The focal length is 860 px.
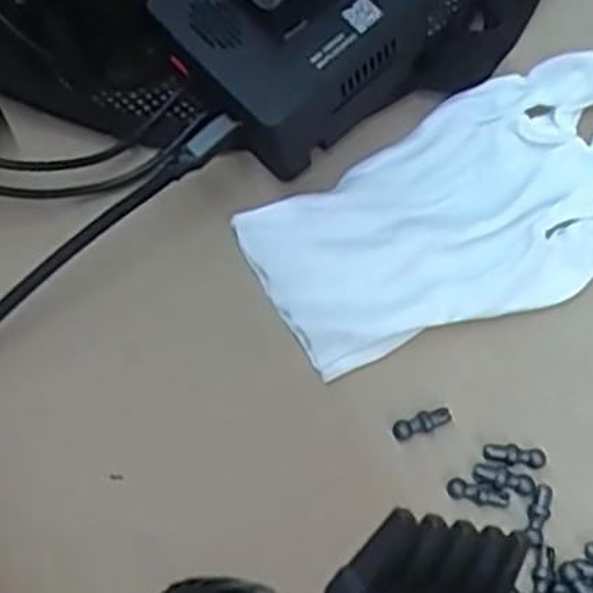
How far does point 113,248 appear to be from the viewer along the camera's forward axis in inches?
12.56

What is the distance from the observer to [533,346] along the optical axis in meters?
0.305

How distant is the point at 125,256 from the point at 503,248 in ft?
0.459

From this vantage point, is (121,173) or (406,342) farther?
(121,173)

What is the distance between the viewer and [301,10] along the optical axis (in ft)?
1.001

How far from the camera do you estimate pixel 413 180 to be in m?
0.336

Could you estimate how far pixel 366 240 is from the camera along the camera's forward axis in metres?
0.316

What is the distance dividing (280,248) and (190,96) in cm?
7.0

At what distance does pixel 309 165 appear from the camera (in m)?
0.337

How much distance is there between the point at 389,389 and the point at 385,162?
0.093 metres

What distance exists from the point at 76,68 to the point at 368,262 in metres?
0.135

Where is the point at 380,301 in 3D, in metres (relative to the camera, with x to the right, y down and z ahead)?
(0.030, 0.002, 0.309)

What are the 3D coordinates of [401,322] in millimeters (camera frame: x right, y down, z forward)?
(37, 9, 302)

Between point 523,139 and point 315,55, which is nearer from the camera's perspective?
point 315,55

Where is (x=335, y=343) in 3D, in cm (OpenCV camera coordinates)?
(1.4, 1.7, 30.1)

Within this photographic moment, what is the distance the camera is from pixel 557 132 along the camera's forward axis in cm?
33.9

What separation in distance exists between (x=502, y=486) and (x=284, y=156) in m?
0.141

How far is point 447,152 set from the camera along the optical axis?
338 mm

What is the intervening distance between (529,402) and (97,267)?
16.2 cm

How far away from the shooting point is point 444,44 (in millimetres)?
358
